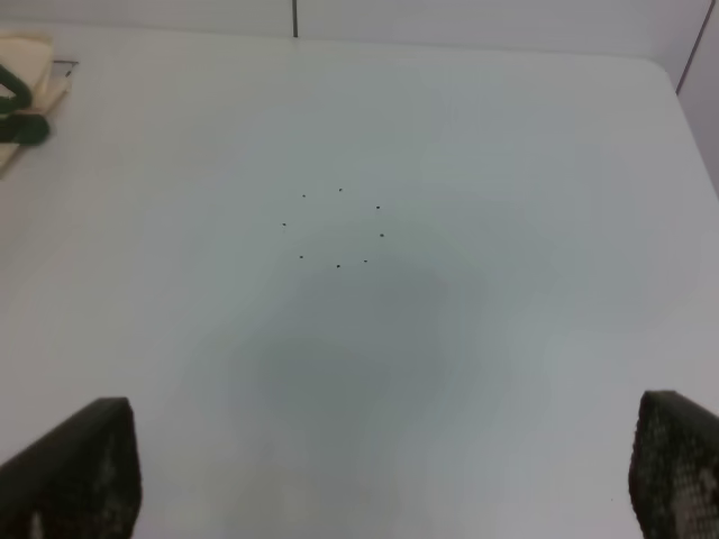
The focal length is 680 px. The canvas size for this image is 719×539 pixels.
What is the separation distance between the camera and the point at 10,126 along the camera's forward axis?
1.872ft

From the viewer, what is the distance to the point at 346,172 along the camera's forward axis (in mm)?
564

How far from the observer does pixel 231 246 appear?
1.659 feet

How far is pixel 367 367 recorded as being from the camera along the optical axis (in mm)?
437

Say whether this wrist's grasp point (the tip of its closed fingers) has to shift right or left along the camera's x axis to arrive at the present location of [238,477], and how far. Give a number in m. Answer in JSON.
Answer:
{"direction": "left", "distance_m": 0.072}

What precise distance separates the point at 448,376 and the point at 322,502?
112mm

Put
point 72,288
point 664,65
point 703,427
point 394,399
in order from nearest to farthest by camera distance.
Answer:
point 703,427 → point 394,399 → point 72,288 → point 664,65

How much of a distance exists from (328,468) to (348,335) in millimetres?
95

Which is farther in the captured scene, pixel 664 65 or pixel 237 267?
pixel 664 65

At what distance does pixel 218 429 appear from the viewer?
40.6 centimetres

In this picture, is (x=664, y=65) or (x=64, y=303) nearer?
(x=64, y=303)

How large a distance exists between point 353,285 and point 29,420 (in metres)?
0.219

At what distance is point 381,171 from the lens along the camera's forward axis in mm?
565

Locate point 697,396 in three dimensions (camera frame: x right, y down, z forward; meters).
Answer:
(0.207, 0.078, 0.428)

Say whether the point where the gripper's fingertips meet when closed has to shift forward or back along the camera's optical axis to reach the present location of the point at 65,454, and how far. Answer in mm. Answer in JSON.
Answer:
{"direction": "back", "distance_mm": 25}

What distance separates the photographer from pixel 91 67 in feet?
2.152

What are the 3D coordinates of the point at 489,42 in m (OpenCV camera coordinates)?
(0.129, -0.231, 0.697)

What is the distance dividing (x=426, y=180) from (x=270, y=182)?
12.7cm

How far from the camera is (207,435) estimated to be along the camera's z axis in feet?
1.326

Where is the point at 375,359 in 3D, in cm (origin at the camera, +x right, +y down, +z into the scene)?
(0.9, 5.8, 44.1)

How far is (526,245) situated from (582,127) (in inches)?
6.36

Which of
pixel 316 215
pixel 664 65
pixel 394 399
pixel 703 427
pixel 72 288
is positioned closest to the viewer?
pixel 703 427

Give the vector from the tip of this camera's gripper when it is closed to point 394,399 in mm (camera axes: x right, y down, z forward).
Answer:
(18, 50, 302)

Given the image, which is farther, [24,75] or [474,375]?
[24,75]

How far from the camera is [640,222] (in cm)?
53.0

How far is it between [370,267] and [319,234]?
0.050 metres

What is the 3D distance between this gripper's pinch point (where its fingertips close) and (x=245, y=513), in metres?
0.280
